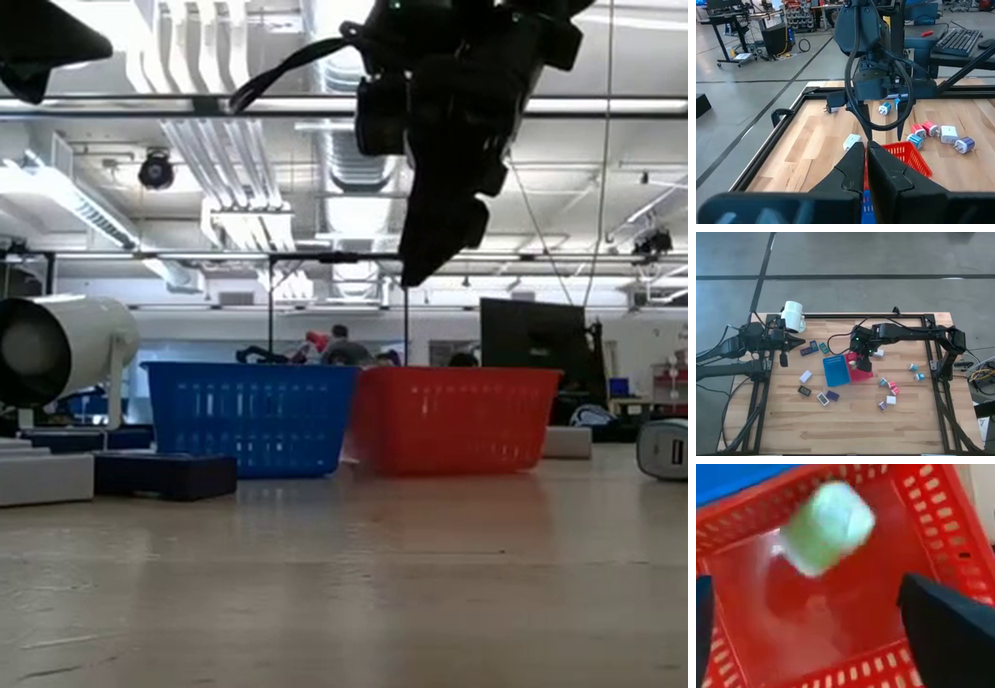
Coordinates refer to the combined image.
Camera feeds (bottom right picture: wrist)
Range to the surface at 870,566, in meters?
Roughly 0.239 m

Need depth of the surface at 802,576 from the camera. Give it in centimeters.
Roughly 24.0 cm

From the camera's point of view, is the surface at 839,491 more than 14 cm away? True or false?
True

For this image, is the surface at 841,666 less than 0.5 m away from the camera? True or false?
True

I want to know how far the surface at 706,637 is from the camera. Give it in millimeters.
Roughly 93 mm

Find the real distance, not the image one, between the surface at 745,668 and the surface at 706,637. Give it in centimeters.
Roughly 15.8 cm

